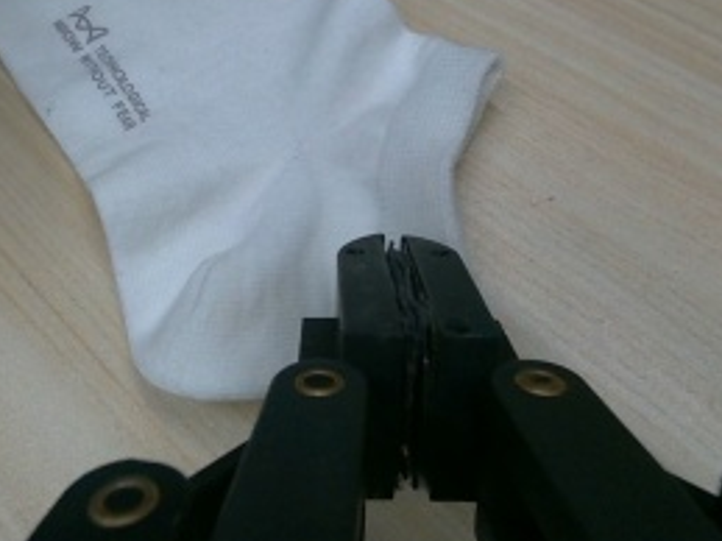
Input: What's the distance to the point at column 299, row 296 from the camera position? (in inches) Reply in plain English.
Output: The point at column 299, row 296 sits about 3.8 inches away.
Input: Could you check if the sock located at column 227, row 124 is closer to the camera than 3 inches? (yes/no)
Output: No
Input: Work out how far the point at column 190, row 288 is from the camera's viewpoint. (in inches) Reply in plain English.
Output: Roughly 3.8 inches.
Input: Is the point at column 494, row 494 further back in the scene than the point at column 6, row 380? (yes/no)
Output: No
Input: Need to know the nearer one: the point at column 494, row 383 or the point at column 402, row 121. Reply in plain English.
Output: the point at column 494, row 383
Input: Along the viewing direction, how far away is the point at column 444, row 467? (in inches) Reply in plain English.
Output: That's 3.0 inches.
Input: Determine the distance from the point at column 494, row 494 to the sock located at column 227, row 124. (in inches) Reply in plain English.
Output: approx 3.4 inches
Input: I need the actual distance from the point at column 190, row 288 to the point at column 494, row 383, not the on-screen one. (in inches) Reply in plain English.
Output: Around 2.0 inches.
